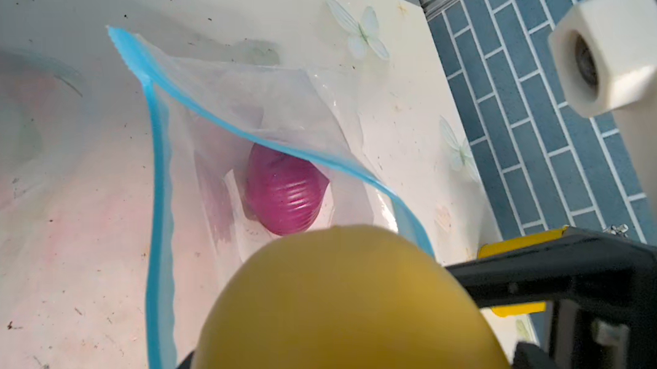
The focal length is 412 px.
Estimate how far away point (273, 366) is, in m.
0.068
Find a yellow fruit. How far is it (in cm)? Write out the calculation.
Pixel: (356, 347)
Edge pixels: (198, 342), (497, 342)
Size in pixels = 497 - 198 = 299 px
Actual size ≈ 5.6 cm
Depth = focal length × actual size / size in pixels = 412 × 5.6 / 299 = 7.7 cm
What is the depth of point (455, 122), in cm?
67.1
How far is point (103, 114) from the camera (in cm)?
27.5
